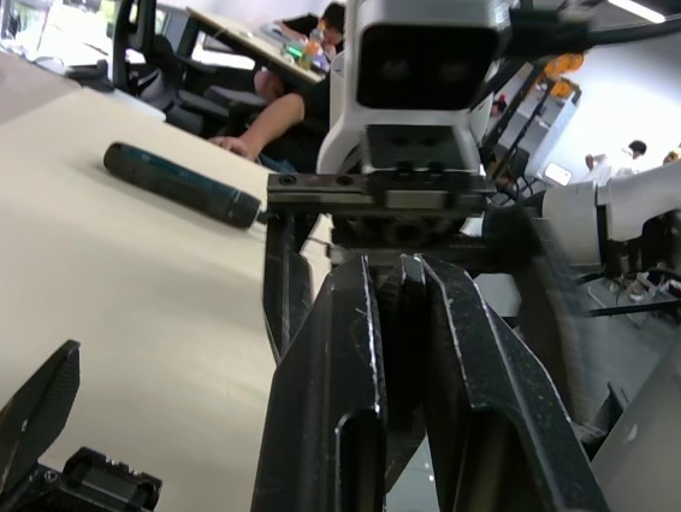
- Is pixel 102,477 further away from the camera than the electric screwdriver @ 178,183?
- Nope.
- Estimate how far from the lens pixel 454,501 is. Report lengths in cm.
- 6.6 cm.
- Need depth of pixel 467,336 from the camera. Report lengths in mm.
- 67 mm.
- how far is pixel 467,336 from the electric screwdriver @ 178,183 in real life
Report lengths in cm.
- 48.3 cm.
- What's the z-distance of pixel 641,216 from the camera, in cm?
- 29.2 cm.
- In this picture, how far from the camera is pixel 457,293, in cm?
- 7.6 cm.
